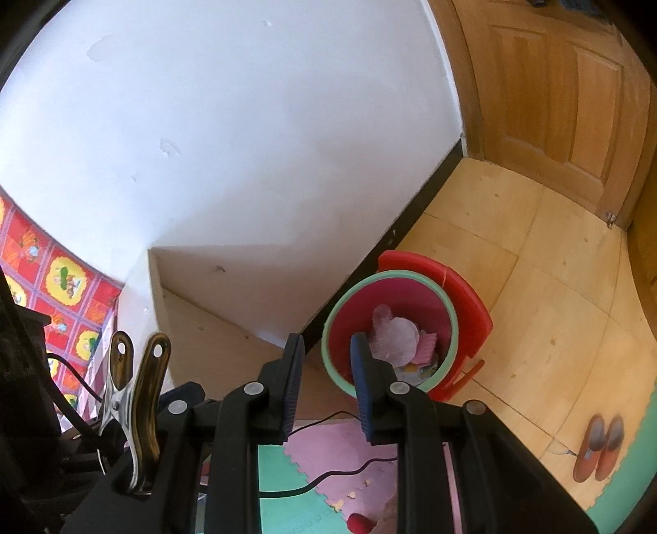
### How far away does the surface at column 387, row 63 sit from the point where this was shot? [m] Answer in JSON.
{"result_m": 0.594}

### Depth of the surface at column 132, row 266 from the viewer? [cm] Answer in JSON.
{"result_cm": 44.7}

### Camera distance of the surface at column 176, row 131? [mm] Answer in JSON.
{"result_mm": 383}

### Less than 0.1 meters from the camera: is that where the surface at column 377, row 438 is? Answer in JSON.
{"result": true}

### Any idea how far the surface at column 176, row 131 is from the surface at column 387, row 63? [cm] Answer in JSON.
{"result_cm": 67.7}

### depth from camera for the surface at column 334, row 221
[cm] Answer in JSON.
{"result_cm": 79.5}

